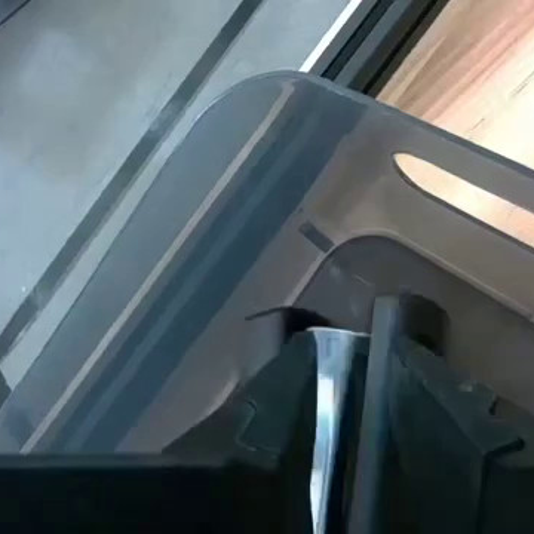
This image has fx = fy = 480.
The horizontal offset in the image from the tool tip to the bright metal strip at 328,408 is 0.6 cm left.
